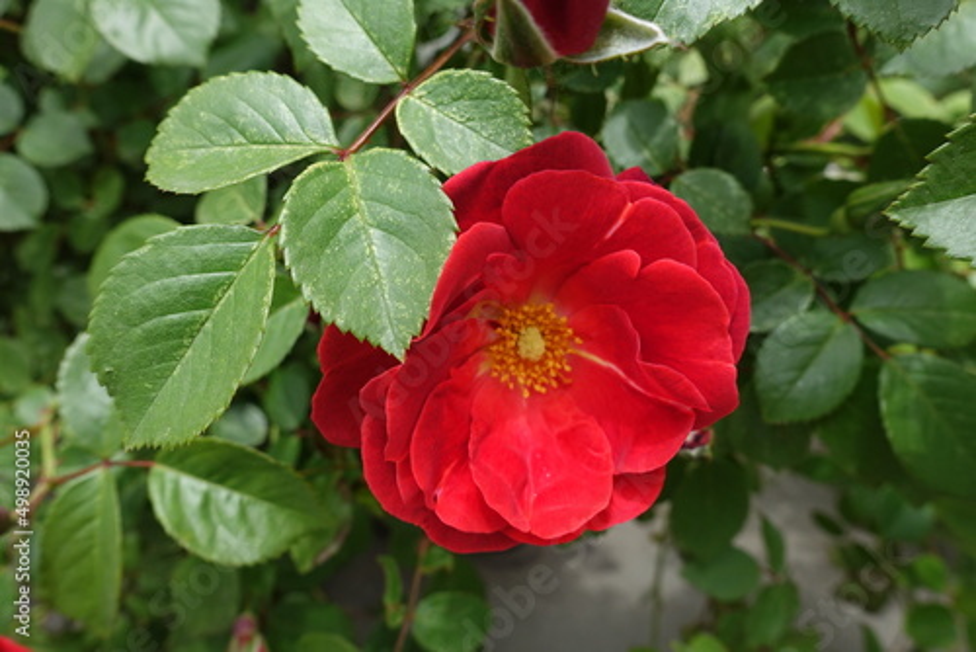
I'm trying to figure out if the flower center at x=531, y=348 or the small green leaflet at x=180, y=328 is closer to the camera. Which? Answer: the small green leaflet
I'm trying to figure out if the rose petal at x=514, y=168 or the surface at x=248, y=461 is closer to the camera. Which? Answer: the rose petal at x=514, y=168
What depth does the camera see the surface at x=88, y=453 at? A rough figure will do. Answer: approx. 23 cm
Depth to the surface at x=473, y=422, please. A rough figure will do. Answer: approx. 17 cm
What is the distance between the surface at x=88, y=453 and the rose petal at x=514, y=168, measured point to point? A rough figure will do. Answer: approx. 14 cm
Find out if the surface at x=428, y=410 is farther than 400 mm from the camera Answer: no
